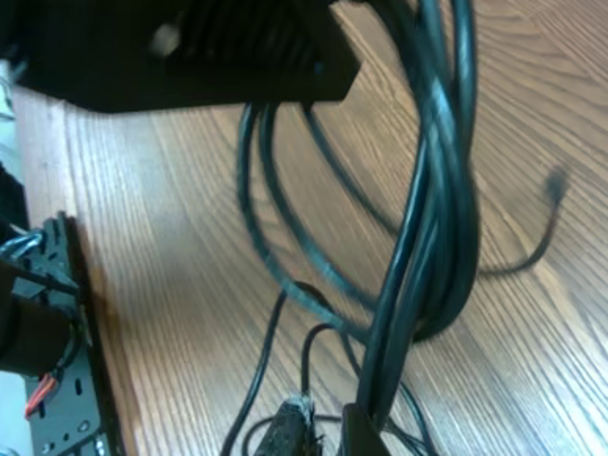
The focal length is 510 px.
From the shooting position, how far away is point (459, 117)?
0.362 feet

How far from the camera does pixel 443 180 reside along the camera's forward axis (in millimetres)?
111

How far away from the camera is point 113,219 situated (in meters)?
0.551

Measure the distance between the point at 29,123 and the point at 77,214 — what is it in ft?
0.650

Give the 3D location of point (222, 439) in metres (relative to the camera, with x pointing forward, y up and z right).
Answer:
(0.400, -0.166, -0.064)

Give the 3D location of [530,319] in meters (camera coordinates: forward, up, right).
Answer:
(0.346, -0.064, 0.159)

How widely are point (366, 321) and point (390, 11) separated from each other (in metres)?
0.295

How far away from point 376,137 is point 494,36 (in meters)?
0.142

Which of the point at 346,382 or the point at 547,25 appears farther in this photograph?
the point at 547,25

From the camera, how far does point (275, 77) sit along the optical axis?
0.442 ft

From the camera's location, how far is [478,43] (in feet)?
1.510

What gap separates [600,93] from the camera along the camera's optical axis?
1.295 ft

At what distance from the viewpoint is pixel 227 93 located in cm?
12.6

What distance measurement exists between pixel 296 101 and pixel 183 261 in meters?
0.372

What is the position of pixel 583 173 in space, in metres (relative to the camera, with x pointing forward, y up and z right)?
(0.373, 0.041, 0.212)

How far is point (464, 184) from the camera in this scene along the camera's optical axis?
0.110 meters

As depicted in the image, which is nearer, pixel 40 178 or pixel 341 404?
pixel 341 404

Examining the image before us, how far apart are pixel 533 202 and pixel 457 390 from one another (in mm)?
154

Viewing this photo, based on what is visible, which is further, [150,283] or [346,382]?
[150,283]

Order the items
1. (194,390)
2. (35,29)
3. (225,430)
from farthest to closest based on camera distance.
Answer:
(194,390), (225,430), (35,29)

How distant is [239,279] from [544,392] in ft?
0.856

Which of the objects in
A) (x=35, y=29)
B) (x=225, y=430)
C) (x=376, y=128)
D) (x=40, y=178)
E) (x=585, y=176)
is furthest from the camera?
(x=40, y=178)

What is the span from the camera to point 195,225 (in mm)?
504
